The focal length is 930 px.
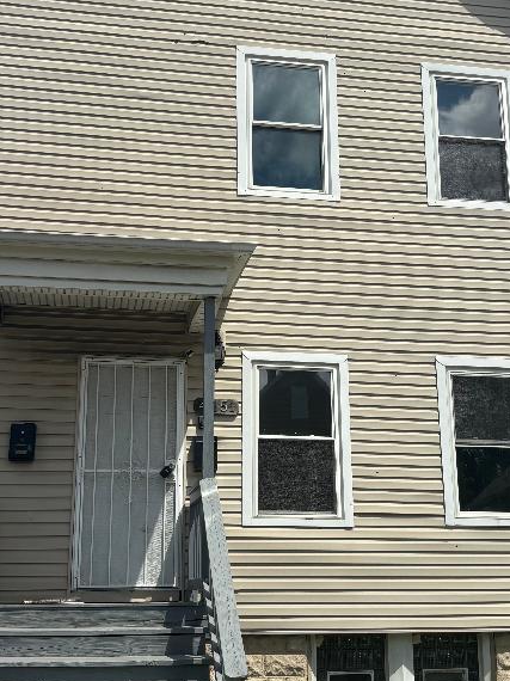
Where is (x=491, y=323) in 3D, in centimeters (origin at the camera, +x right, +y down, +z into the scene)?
(222, -16, 875)

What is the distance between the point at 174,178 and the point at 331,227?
151 centimetres

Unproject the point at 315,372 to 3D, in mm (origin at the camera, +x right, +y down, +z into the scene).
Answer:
(544, 283, 8338)

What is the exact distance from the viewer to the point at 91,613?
6.62 meters

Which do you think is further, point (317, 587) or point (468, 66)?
point (468, 66)

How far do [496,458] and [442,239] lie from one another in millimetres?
2100

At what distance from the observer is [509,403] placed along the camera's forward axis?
8.67m

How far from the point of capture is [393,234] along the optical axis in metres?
8.76

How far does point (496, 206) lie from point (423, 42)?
1.83 m

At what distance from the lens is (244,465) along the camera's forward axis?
7948mm

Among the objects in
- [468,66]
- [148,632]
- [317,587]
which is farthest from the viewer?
[468,66]

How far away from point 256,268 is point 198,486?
214 centimetres

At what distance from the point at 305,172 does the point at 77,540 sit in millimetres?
3943

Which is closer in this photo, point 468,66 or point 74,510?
point 74,510

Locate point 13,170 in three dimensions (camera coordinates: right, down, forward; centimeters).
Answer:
(-215, -152, 830)

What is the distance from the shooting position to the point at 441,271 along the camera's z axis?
28.7ft

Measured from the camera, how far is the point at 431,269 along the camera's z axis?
28.7 ft

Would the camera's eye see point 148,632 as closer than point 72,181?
Yes

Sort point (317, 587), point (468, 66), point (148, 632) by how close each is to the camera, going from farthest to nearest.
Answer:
point (468, 66) > point (317, 587) > point (148, 632)

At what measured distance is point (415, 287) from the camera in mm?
8658

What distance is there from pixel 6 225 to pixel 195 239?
5.54ft

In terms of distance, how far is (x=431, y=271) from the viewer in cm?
874

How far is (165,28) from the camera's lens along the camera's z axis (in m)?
8.90
